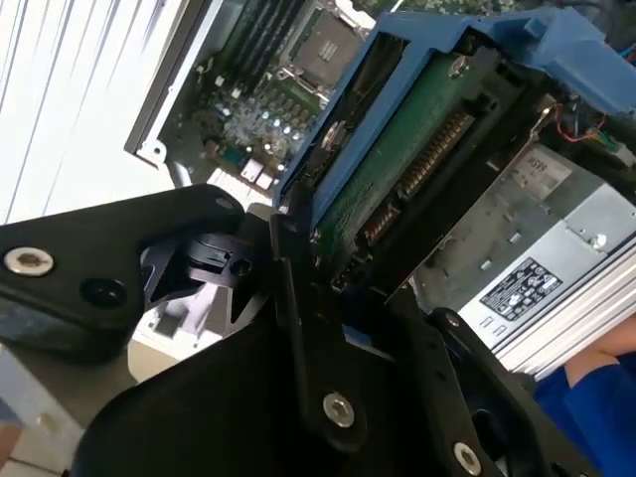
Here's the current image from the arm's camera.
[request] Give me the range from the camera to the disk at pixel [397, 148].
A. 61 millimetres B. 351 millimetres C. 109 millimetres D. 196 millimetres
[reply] C
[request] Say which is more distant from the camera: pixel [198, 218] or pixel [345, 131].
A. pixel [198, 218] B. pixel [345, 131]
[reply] B
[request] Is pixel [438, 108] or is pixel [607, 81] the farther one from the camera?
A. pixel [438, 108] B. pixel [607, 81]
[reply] A
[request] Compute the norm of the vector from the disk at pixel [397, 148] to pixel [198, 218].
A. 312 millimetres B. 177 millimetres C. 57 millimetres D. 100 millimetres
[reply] C
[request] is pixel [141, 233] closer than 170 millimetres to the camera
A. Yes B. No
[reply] A
